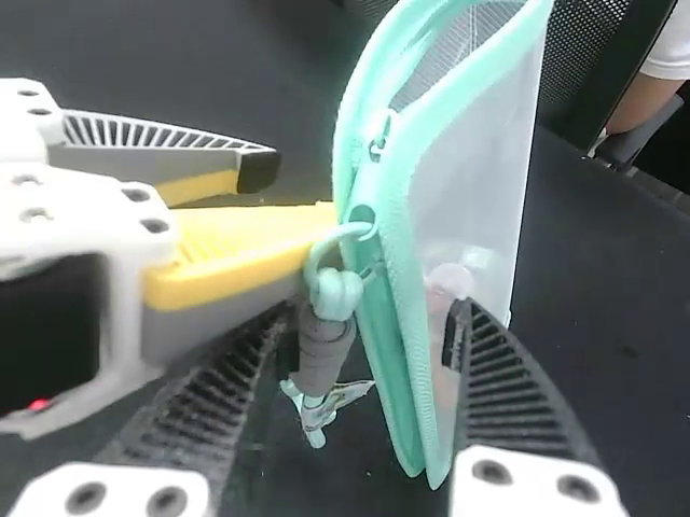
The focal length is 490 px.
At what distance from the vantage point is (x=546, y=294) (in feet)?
1.082

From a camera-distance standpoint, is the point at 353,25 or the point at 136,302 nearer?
the point at 136,302

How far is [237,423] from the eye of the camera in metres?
0.090

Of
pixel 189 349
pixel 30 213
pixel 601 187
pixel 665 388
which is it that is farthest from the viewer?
pixel 601 187

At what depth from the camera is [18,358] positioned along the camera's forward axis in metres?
0.080

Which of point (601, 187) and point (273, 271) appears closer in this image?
point (273, 271)

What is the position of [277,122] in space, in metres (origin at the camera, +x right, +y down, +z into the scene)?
(-0.053, -0.111, 0.421)

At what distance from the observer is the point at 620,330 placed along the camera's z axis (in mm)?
317

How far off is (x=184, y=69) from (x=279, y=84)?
0.291 ft

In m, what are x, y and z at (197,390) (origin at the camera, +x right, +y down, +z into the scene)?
(-0.028, 0.027, 0.096)

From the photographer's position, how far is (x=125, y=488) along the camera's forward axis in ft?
0.237

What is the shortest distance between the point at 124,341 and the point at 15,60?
467 millimetres

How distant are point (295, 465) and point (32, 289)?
20.5 centimetres

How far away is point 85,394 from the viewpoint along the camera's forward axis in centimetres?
9.3

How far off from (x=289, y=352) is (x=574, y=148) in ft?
1.309

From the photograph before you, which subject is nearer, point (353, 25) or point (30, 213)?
point (30, 213)

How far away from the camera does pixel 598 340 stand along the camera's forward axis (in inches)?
12.23

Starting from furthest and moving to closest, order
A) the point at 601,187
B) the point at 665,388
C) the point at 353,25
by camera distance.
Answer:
the point at 353,25 > the point at 601,187 > the point at 665,388

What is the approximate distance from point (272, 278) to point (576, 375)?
254 mm

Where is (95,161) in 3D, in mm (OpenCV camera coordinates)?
(-60, -22, 122)

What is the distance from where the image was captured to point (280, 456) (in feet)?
0.828

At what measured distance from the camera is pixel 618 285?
33.9 cm

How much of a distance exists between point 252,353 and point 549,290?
277mm
